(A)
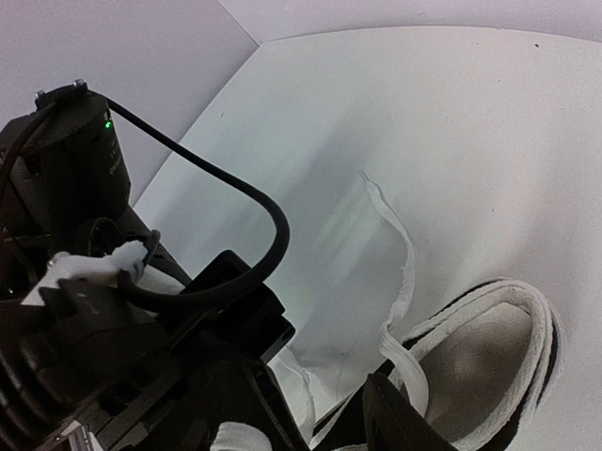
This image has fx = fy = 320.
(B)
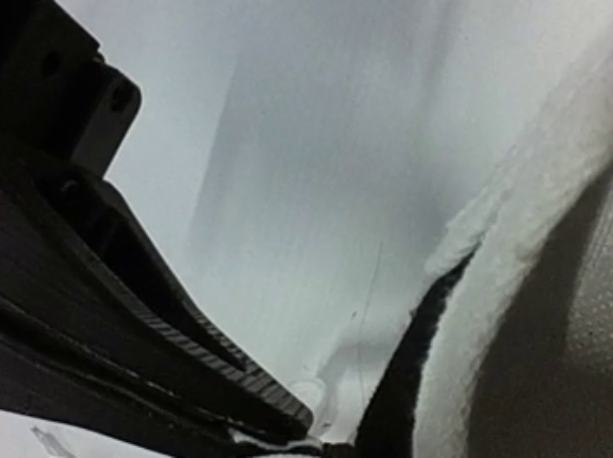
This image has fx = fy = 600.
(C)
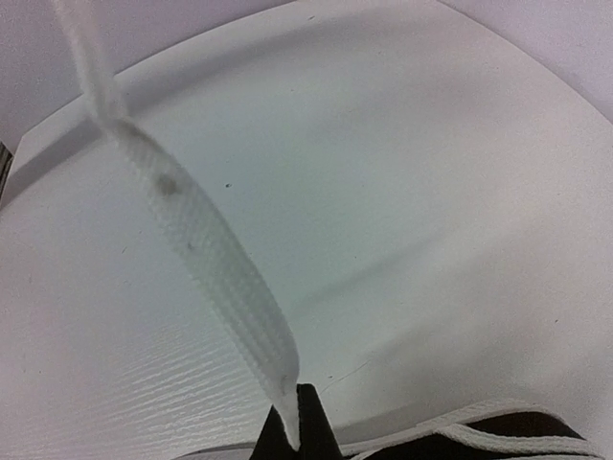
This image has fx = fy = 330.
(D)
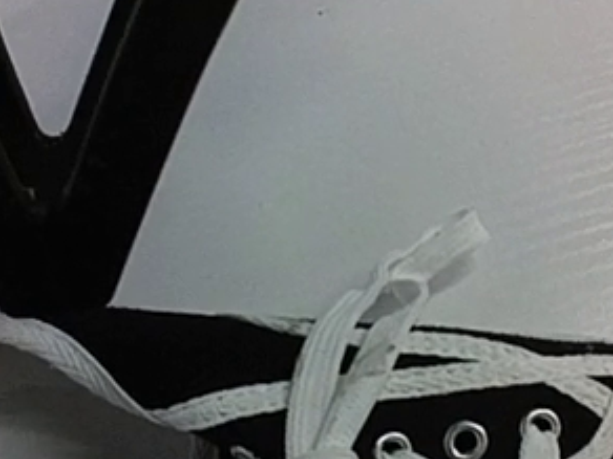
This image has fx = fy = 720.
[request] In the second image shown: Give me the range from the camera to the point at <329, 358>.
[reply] It's 167 mm away.
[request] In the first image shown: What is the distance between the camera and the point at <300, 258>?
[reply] Approximately 268 mm.
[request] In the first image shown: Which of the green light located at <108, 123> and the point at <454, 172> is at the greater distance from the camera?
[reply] The point at <454, 172> is more distant.
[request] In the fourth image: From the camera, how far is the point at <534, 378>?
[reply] Maybe 138 mm.
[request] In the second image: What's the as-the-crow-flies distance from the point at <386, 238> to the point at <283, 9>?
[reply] The distance is about 88 mm.
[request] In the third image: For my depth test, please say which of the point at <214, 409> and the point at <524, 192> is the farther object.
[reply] The point at <524, 192> is further away.
